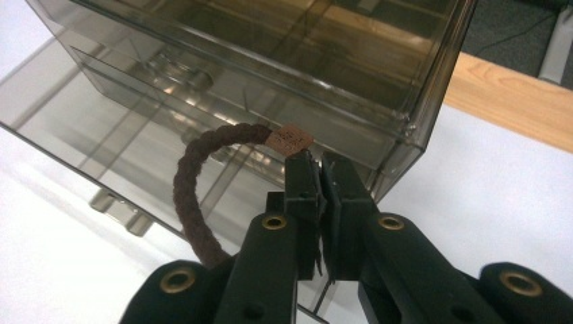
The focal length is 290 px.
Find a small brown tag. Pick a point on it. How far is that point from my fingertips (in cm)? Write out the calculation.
Where the fingertips would meet: at (309, 178), depth ≈ 11.2 cm
Small brown tag: at (289, 139), depth ≈ 12.4 cm
Ahead = object depth - fingertip depth = 12.4 - 11.2 = 1.2 cm
Right of the fingertips ≈ -0.7 cm
Down from the fingertips ≈ -1.6 cm
Distance = √(ahead² + right² + down²) = √(1.2² + (-0.7)² + (-1.6)²) = 2.1 cm
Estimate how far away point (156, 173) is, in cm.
21.6
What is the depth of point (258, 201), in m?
0.206
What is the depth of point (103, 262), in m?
0.187
